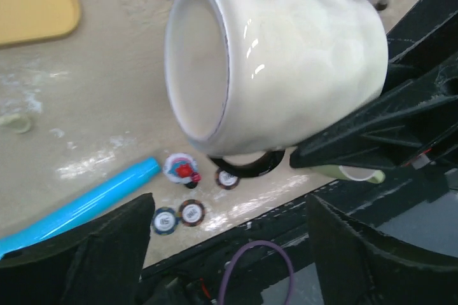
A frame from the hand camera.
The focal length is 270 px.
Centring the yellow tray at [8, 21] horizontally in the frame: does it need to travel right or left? right
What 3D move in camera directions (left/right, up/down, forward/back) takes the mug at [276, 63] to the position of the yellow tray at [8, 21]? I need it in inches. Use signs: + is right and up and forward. (-11.9, +5.1, +9.1)
